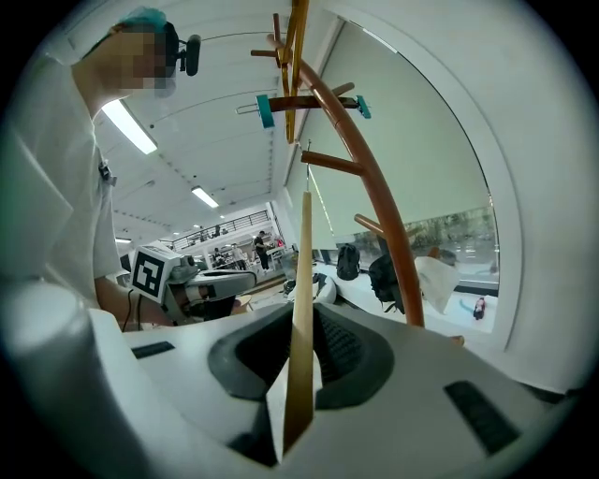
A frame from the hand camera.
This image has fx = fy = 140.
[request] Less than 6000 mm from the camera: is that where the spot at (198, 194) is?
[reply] Yes.
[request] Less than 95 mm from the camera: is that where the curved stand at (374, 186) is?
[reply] No.
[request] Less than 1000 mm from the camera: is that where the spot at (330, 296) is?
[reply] No.
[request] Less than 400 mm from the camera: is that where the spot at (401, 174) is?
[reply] No.
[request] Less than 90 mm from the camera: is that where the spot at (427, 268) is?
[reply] No.
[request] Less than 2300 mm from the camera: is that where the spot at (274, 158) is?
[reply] No.
